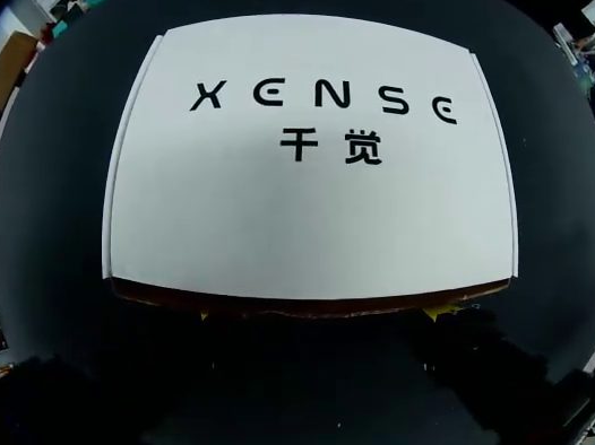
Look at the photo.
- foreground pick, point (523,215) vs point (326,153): point (326,153)
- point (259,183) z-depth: 81 millimeters
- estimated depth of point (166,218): 80 millimeters
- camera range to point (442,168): 79 millimeters
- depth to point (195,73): 86 millimeters
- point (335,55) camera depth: 84 millimeters
